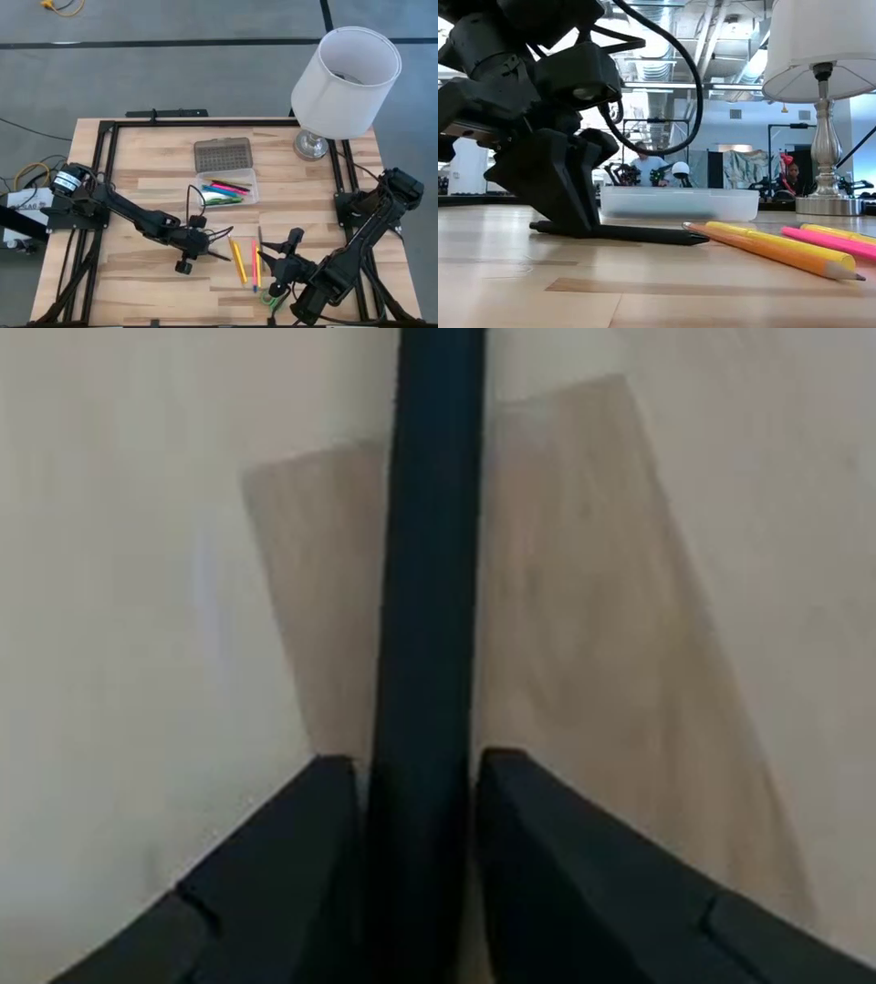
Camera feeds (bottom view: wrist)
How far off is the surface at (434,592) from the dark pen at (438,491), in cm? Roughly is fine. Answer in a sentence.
The direct distance between the dark pen at (438,491) and the surface at (434,592) works out to 1cm.
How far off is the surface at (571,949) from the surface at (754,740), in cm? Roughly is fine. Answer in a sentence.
The direct distance between the surface at (754,740) and the surface at (571,949) works out to 4cm.
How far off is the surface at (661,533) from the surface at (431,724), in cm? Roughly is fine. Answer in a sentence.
The direct distance between the surface at (431,724) and the surface at (661,533) works out to 3cm.
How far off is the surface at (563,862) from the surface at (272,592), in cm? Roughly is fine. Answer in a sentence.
The direct distance between the surface at (272,592) and the surface at (563,862) works out to 5cm.
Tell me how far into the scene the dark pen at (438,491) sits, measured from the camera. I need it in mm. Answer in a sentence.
The z-distance from the camera to the dark pen at (438,491) is 107mm.
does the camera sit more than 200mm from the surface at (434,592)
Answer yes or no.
No.
